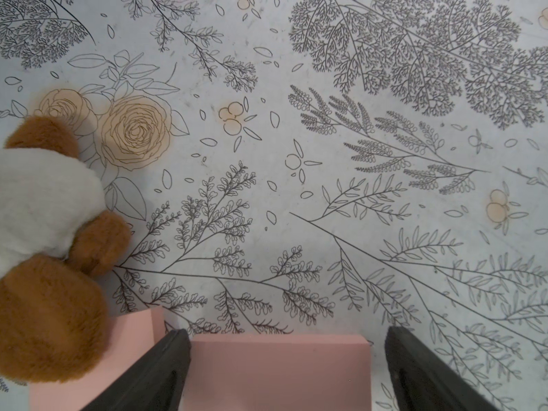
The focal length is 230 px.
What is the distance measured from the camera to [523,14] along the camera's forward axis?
129mm

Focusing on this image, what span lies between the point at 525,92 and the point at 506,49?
26mm

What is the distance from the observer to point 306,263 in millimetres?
111

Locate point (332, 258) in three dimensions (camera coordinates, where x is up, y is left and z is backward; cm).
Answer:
(-2.4, -2.9, -11.1)

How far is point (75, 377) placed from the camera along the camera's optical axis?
0.093 meters

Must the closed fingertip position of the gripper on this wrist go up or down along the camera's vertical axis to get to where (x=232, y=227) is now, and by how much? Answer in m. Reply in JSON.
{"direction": "up", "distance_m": 0.041}

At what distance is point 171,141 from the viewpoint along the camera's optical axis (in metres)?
0.123

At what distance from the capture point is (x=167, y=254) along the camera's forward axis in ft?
0.375

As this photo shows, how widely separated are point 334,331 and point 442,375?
47mm

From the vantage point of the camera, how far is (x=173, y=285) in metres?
0.112

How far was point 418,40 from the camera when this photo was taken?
5.05 inches

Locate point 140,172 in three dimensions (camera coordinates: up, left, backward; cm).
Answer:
(1.6, 6.8, -12.2)

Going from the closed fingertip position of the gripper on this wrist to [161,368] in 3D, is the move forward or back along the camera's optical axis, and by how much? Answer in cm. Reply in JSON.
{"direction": "back", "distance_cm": 1.8}

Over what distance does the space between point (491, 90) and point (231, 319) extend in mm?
178

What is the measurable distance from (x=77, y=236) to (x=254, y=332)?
0.083m

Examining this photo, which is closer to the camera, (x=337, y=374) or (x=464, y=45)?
(x=337, y=374)

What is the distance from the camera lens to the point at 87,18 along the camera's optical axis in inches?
5.40

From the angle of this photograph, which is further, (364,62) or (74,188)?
(364,62)

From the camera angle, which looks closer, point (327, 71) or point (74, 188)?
point (74, 188)

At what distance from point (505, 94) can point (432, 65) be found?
0.042 m

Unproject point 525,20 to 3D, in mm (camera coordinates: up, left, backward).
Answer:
(101, -147, -128)

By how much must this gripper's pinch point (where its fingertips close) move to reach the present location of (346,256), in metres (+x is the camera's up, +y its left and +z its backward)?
(0.028, -0.031, -0.016)

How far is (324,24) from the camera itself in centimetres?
13.2

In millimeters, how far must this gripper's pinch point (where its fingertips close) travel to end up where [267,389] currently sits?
21

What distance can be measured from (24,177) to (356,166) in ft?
0.458
